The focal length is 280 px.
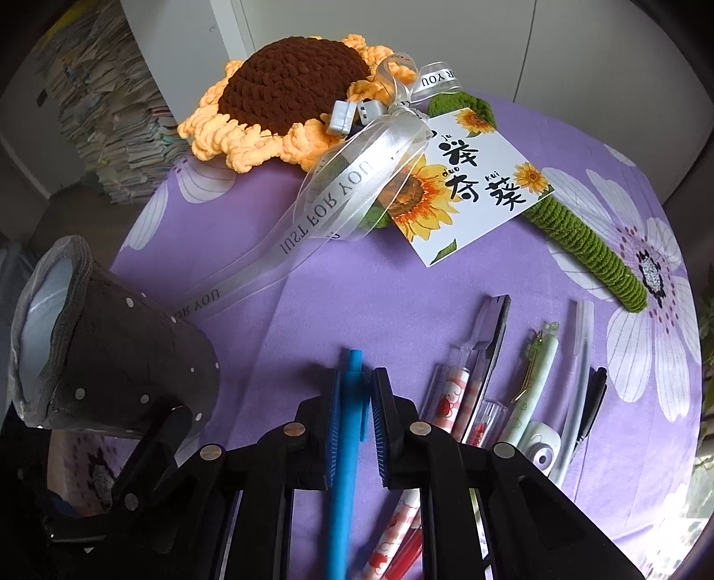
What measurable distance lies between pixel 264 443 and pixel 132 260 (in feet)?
0.673

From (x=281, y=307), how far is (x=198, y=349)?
51mm

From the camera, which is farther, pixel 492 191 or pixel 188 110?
pixel 188 110

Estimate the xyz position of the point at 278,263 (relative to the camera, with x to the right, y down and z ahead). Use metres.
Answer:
(-0.045, -0.025, 0.154)

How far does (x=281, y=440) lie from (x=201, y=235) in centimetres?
16.3

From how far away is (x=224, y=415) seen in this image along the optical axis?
125 millimetres

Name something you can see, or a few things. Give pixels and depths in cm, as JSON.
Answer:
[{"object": "translucent ribbon", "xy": [339, 205], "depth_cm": 12.7}, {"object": "white sunflower card", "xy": [468, 188], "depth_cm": 13.7}]

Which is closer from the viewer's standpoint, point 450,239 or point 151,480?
point 151,480

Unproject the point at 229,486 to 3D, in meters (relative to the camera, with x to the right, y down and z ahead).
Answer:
(-0.038, 0.055, 0.064)

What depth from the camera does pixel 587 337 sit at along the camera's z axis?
0.118m

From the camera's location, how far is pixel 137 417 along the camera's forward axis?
2.82 inches

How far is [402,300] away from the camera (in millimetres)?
144

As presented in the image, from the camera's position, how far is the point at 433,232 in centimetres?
13.3

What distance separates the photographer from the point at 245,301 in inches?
5.91

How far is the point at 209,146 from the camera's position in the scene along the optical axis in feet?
0.525

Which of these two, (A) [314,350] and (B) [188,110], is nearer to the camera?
(A) [314,350]

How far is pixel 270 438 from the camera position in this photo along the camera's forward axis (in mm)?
76

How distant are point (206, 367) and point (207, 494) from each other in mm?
79
